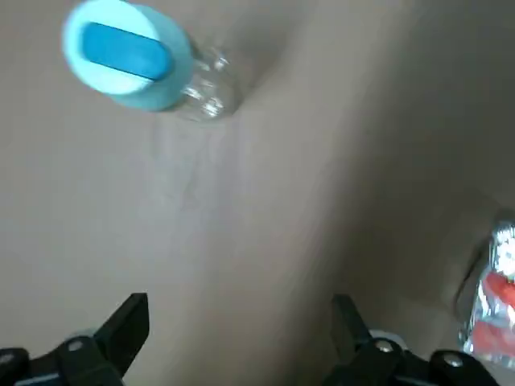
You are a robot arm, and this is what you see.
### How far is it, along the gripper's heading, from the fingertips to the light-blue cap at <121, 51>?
approx. 4.4 cm

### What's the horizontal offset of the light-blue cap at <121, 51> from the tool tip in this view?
left by 7.5 cm

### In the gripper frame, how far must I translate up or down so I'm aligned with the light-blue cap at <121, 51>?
up by 13.3 cm

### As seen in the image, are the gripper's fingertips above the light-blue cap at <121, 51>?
no

